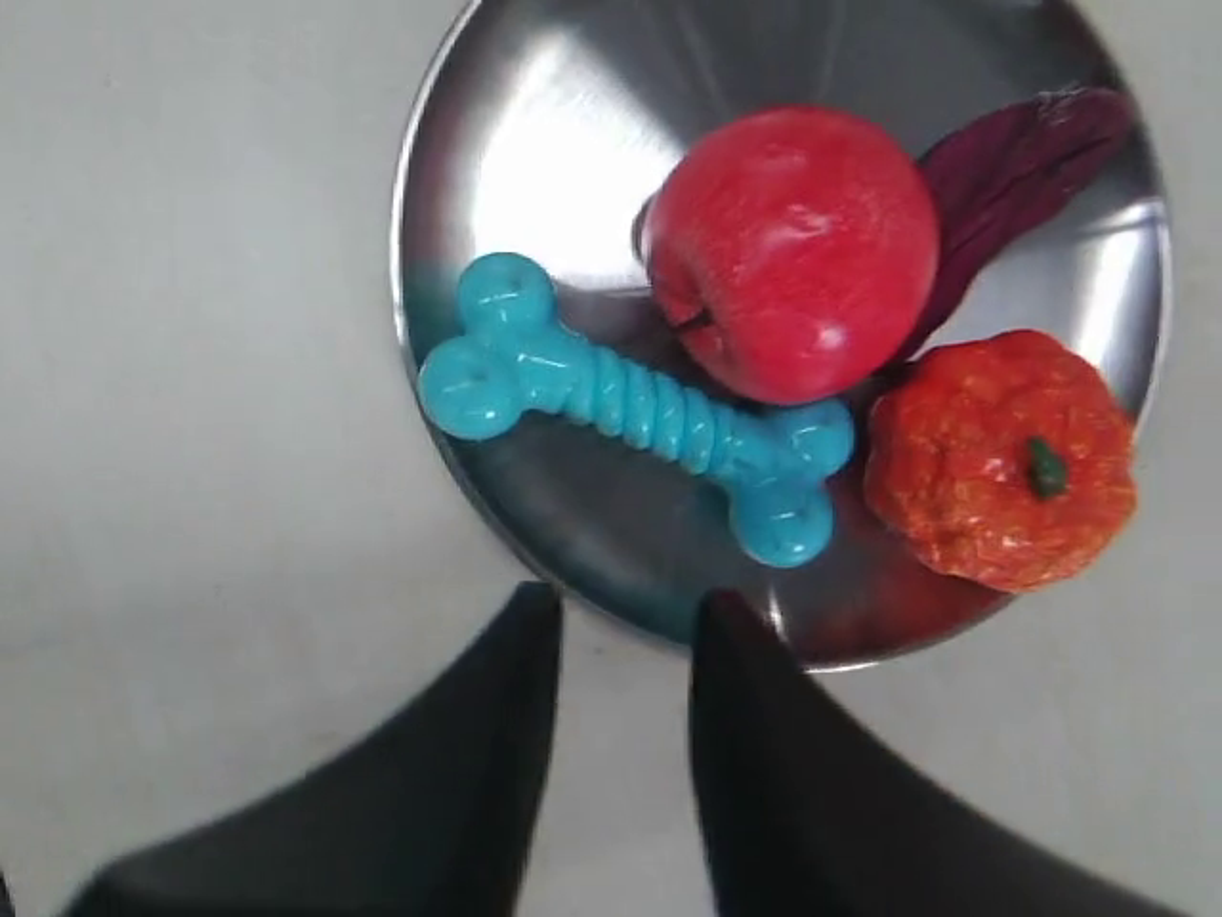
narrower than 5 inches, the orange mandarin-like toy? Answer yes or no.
Yes.
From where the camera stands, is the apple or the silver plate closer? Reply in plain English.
Should be the apple.
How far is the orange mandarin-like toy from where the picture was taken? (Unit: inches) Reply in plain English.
Estimated at 11.2 inches.
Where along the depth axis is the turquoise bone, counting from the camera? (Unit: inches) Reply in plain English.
11.3 inches, roughly.
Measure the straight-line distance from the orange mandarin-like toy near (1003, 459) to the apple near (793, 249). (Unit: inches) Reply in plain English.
About 3.9 inches apart.
